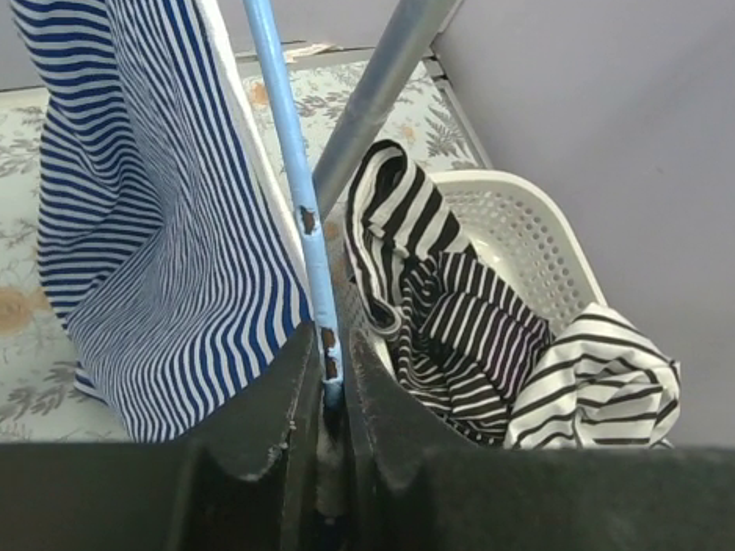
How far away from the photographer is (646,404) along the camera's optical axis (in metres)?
0.457

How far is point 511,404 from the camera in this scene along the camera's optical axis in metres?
0.474

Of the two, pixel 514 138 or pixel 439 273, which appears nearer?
pixel 439 273

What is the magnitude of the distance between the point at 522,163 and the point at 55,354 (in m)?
0.532

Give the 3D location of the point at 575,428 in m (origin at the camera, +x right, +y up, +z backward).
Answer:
(0.159, -0.117, -0.478)

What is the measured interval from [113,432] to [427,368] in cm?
24.3

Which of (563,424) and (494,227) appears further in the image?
(494,227)

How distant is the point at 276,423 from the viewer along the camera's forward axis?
0.086 meters

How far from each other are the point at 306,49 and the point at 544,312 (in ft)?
1.267

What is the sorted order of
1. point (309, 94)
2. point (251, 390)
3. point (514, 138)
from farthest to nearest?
point (514, 138), point (309, 94), point (251, 390)

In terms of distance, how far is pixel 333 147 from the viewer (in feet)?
1.190

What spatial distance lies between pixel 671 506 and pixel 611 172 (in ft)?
2.137

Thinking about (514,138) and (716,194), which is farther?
(514,138)

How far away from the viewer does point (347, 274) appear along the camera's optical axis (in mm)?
483

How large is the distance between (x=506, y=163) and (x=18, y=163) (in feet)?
1.722

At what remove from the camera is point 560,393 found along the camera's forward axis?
0.462 metres

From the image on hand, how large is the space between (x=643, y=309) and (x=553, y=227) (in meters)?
0.137

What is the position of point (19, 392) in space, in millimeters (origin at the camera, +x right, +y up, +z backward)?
(-257, -86, -440)

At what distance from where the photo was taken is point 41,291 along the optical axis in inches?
18.59

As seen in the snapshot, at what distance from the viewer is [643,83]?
0.577 m

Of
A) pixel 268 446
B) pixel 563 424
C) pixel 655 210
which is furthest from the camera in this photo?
pixel 655 210

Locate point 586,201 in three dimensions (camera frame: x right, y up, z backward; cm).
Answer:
(23.4, 8.0, -66.6)

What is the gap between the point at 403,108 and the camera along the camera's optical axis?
0.695 m
